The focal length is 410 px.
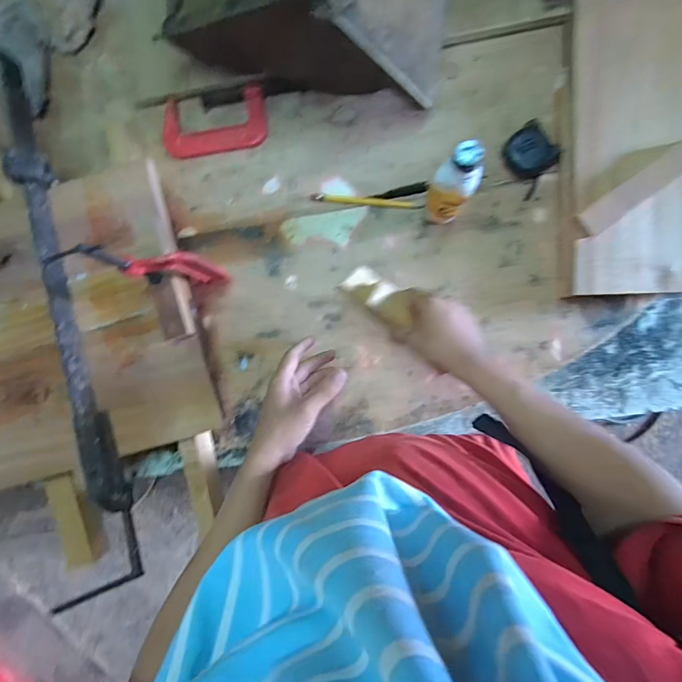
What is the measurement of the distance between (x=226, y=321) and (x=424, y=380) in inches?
13.15

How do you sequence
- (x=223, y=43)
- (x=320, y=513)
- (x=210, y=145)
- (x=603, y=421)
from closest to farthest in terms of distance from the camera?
(x=320, y=513), (x=223, y=43), (x=210, y=145), (x=603, y=421)

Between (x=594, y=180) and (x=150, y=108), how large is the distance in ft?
2.251

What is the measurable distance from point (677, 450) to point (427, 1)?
1483 mm

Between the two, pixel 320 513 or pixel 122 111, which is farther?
pixel 122 111

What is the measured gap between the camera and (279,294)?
0.660 m

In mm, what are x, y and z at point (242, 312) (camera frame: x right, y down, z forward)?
(-162, -46, 664)

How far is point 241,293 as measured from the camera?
66.3 centimetres

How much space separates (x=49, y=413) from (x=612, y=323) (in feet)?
2.877

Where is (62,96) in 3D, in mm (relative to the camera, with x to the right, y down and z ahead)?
(-461, -404, 668)

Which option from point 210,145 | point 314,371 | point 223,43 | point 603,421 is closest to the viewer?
point 314,371

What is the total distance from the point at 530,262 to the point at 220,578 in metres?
0.603

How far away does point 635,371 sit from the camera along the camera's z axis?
0.623 metres

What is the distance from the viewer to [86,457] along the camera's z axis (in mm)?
567

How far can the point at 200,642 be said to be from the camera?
0.197 meters

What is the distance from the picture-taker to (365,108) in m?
0.637

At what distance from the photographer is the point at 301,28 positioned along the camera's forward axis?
582 millimetres

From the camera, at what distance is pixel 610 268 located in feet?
1.906

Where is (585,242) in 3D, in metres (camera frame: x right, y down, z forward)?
(0.346, -0.139, 0.576)

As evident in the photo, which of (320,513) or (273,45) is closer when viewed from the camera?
(320,513)

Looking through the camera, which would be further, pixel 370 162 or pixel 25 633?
pixel 25 633

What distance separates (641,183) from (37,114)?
0.923 m

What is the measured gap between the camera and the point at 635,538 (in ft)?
0.982
